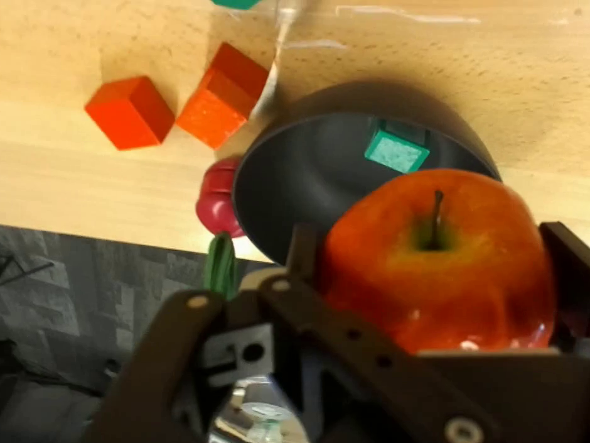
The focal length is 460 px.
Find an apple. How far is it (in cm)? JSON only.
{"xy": [444, 277], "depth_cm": 12.4}
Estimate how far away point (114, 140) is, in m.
0.306
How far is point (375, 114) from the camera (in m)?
0.223
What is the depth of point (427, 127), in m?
0.225
